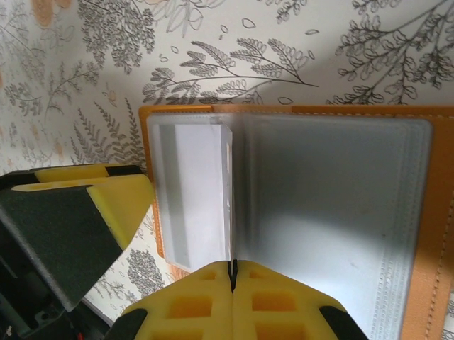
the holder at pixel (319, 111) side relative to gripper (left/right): Right.
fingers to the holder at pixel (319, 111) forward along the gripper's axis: 0.038m.
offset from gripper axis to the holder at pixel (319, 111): Right: 0.035m, up: 0.047m.
